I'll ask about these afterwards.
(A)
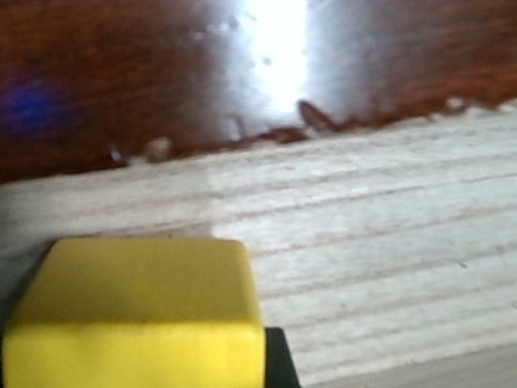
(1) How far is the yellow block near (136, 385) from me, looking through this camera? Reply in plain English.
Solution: Maybe 12.9 centimeters.
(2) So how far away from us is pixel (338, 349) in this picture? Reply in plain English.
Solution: Around 21.5 centimeters.
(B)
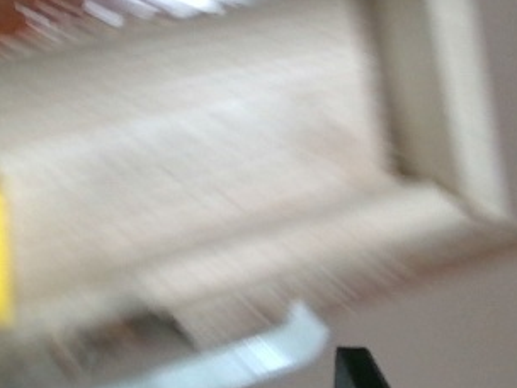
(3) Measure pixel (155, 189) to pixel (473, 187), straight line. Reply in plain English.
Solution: It comes to 13.9 centimeters.
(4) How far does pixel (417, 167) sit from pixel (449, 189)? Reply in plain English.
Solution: ~2.2 centimeters
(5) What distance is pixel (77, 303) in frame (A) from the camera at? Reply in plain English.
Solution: 13.6 centimeters or so.
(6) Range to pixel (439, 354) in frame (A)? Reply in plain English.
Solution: Roughly 22.5 centimeters.
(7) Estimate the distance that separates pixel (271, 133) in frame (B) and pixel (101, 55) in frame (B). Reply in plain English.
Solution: About 8.8 centimeters.
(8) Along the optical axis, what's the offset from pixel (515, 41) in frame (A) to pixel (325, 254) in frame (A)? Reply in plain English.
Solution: By about 10.4 centimeters.
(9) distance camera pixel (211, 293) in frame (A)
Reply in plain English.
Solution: About 14.5 centimeters.
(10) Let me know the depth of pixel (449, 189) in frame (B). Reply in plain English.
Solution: 30.0 centimeters from the camera.
